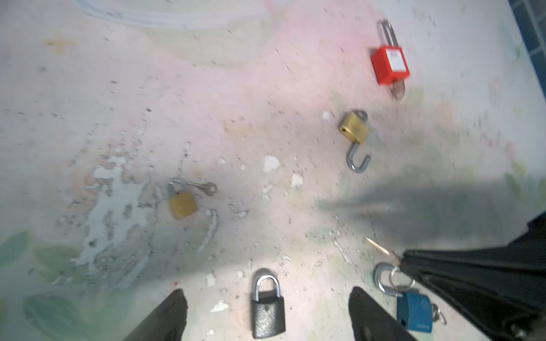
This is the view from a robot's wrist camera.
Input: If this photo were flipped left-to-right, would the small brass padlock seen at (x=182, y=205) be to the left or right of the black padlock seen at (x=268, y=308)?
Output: right
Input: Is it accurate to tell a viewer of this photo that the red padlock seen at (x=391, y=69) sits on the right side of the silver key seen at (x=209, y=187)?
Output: yes
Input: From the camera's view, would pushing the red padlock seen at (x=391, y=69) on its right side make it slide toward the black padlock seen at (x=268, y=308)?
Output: yes
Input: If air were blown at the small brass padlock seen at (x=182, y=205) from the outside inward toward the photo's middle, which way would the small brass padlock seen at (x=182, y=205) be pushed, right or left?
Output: right
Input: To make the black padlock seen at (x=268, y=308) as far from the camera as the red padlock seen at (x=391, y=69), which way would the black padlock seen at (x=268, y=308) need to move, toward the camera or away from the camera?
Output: away from the camera
